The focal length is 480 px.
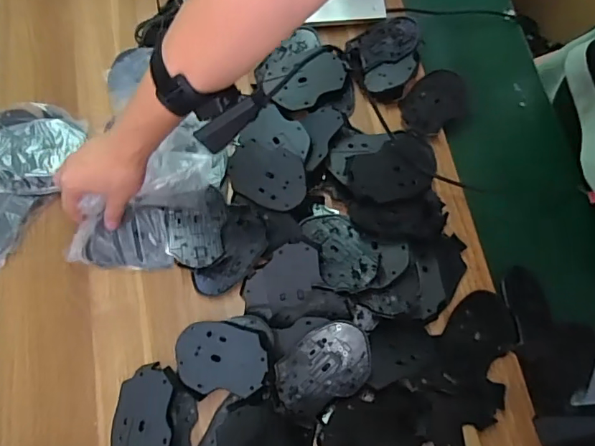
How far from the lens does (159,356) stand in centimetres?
55.9

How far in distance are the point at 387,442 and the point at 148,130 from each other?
41.1cm

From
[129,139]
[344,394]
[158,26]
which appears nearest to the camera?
[129,139]

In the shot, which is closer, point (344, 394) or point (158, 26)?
point (344, 394)

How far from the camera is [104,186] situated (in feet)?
1.678

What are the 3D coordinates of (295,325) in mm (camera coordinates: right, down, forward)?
(-2, 112, 527)

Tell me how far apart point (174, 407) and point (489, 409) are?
35.8cm

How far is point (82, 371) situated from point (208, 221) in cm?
22.6

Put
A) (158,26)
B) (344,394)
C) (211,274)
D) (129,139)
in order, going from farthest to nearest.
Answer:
(158,26) → (211,274) → (344,394) → (129,139)

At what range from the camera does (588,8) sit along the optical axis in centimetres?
136.7

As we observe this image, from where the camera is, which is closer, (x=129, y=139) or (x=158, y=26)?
(x=129, y=139)

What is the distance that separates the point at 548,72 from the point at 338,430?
25.09 inches

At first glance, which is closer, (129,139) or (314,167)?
(129,139)

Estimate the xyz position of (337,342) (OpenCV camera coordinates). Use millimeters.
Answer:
(43, 128, 517)

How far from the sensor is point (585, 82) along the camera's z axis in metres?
0.535

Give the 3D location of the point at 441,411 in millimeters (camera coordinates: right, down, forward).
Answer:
(163, 214, 550)

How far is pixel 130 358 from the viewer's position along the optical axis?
0.560m

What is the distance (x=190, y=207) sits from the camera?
59.8cm

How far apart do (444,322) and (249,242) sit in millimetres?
252

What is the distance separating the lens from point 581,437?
412 mm

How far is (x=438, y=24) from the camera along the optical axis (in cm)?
71.6

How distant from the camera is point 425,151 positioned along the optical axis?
63.7 cm

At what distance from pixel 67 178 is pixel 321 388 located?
34.7 cm
